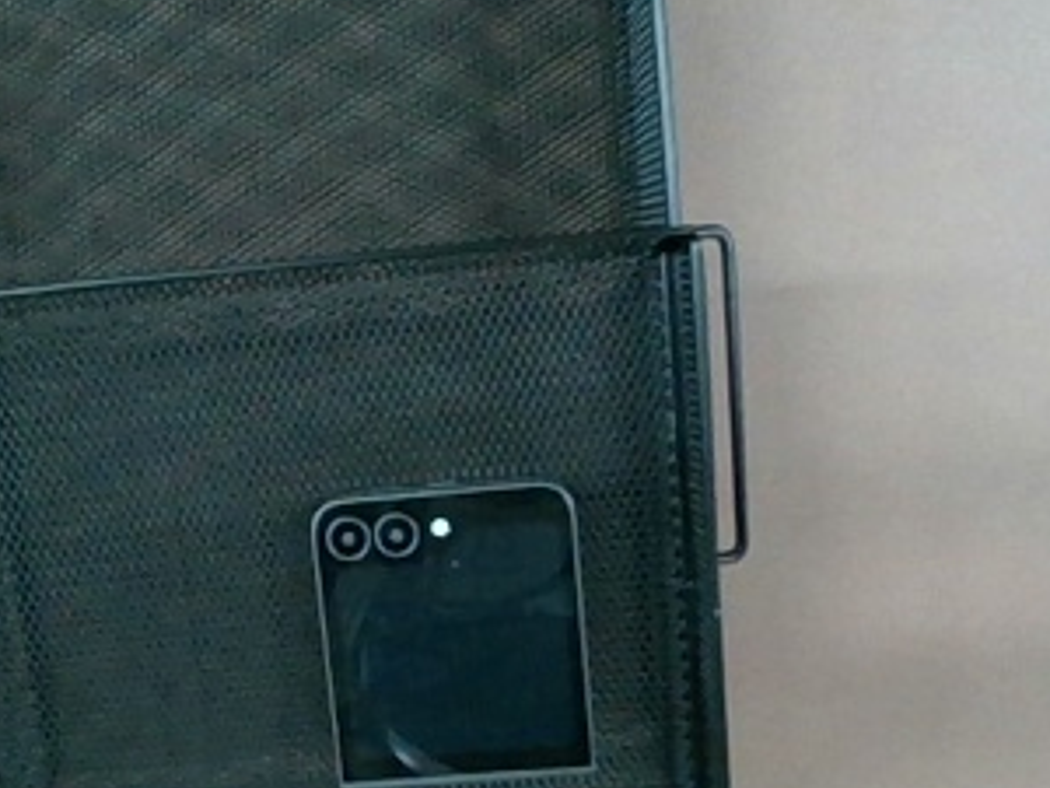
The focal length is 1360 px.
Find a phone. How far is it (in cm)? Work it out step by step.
Location: (446, 583)
Opposite edges: (441, 487), (463, 780)
Span in pixels = √((463 - 441)² + (780 - 487)²) = 294 px
True span ≈ 8.4 cm
Distance from the camera = focal length · true span / span in pixels = 1360 · 8.4 / 294 = 38.9 cm
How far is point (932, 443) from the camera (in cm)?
49.8
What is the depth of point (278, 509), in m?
0.494
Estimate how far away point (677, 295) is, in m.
0.353
